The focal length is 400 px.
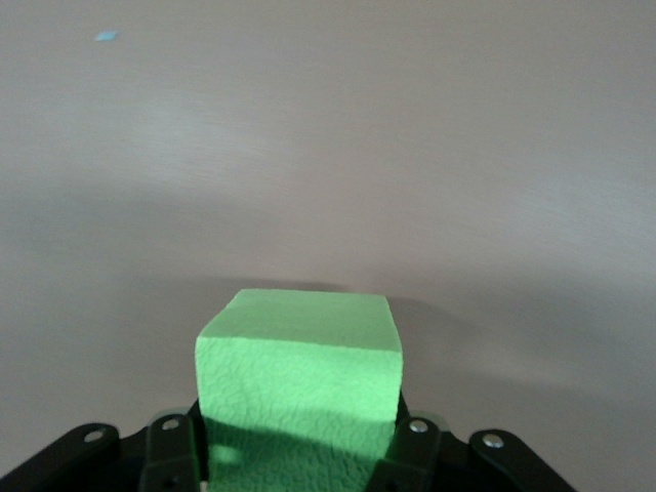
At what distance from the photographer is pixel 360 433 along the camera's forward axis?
11.5 cm

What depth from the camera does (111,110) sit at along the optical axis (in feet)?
0.654

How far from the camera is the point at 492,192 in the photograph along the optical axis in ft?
0.615

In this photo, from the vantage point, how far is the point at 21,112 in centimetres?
20.3

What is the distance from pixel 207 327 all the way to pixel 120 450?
0.039 m

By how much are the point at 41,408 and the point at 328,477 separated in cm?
19.0

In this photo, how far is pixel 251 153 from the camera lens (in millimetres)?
195

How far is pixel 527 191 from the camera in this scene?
0.611 feet

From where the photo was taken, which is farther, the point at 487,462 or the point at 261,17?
the point at 261,17

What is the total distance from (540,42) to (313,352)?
0.568ft

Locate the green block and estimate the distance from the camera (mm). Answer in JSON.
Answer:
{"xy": [297, 369], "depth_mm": 113}

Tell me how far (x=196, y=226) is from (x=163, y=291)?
3.9cm

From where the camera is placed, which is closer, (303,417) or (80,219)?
(303,417)

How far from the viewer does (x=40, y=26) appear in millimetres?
198

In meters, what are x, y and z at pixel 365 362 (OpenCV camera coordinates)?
(0.010, 0.032, 0.112)

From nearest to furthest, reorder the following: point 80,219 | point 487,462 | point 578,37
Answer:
point 487,462 → point 578,37 → point 80,219

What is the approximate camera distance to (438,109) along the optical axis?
0.186 meters

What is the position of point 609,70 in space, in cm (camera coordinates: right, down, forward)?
(12.6, -8.2, 17.8)
